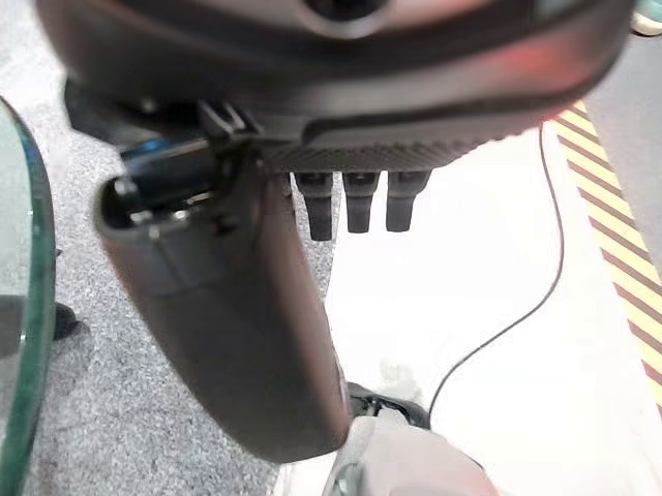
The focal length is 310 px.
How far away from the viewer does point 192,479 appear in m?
0.571

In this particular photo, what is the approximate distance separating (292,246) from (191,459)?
0.696 meters

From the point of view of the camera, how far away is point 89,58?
0.041m

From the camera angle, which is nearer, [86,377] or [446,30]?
[446,30]

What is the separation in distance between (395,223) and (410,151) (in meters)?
0.096

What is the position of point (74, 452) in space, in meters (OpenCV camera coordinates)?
(-0.498, 0.380, 0.599)

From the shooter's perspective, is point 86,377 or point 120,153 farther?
point 86,377

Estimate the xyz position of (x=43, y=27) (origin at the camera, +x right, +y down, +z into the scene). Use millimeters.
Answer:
(-38, -31, 40)

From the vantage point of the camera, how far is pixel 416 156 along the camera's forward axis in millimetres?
64

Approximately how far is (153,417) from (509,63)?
762 mm

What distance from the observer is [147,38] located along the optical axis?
1.52 inches

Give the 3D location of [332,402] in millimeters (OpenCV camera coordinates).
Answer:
(1, 38, 81)

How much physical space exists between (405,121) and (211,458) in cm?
70.6

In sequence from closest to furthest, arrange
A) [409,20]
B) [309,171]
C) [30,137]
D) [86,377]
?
[409,20] < [309,171] < [30,137] < [86,377]

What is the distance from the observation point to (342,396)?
0.304 ft

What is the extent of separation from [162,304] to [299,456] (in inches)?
2.43

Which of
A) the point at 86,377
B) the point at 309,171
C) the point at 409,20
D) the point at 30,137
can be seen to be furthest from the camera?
the point at 86,377

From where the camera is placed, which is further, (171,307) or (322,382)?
(322,382)

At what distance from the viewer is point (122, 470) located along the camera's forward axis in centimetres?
58.2

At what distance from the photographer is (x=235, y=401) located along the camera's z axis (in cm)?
6.4

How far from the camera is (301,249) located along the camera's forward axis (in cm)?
6.5

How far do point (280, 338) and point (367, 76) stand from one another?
0.047 metres

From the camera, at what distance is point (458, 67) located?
0.042 m
